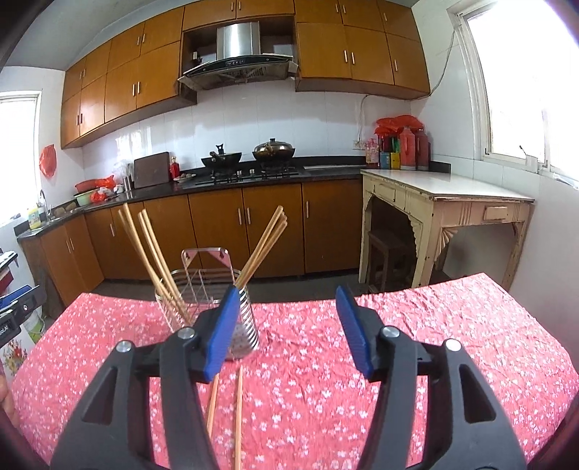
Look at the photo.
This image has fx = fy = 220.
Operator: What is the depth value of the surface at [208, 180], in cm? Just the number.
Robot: 149.2
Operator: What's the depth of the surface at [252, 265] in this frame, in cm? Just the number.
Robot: 29.1
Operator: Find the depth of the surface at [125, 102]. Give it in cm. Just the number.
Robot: 119.6
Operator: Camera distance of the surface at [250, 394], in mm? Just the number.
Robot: 253
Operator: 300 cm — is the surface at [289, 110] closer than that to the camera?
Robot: Yes.
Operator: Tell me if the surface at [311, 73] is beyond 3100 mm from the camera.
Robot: No.
